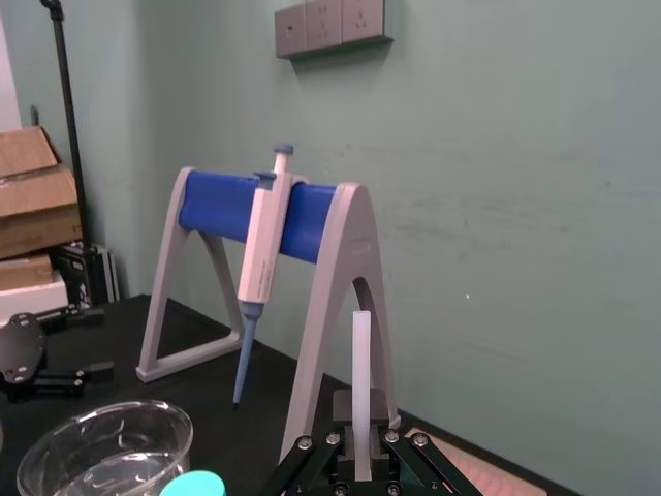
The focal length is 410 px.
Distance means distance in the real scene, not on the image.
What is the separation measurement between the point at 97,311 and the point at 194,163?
806 millimetres

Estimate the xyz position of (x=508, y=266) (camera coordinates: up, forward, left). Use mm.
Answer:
(-18, 642, -275)

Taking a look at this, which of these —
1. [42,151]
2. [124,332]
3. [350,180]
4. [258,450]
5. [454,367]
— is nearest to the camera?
[258,450]

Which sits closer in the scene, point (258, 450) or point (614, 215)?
point (258, 450)

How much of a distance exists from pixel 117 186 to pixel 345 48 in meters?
1.116

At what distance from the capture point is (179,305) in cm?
78.6

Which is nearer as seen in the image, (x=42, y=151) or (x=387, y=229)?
(x=387, y=229)

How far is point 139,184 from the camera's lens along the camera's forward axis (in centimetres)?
137.5

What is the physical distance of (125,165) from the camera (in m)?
1.417

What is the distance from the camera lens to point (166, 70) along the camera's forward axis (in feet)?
3.784

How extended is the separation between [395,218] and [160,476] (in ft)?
1.979

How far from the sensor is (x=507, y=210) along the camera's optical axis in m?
0.628

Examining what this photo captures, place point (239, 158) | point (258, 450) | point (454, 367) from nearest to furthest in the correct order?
point (258, 450) → point (454, 367) → point (239, 158)

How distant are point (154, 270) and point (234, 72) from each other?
0.773m

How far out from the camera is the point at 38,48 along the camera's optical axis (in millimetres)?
1763

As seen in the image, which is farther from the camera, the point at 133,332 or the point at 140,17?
the point at 140,17

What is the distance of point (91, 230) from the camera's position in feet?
5.677

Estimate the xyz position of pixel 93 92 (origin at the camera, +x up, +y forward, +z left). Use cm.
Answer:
(59.6, 148.2, 88.7)

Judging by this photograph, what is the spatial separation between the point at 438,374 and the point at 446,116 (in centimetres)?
46.1

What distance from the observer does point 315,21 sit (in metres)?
0.747

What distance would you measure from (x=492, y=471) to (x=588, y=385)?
1.221 feet

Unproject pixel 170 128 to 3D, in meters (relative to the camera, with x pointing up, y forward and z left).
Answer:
(0.371, 1.191, 0.482)

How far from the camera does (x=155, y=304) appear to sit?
20.45 inches
